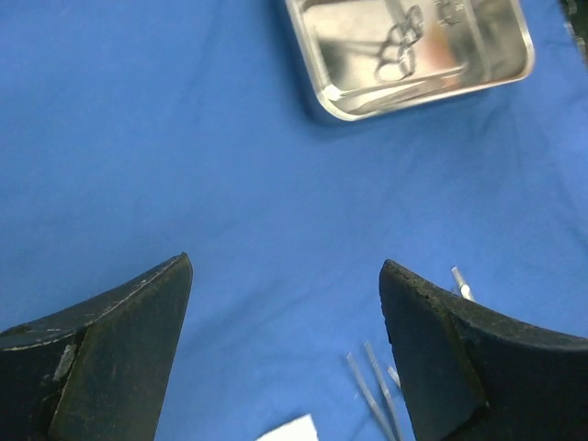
the blue cloth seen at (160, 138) left/right of gripper:
Left
the shiny steel tray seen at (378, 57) camera depth:
34.6 cm
lateral correction for the shiny steel tray:
Right
fingertip approach distance the blue cloth:
14.6 cm
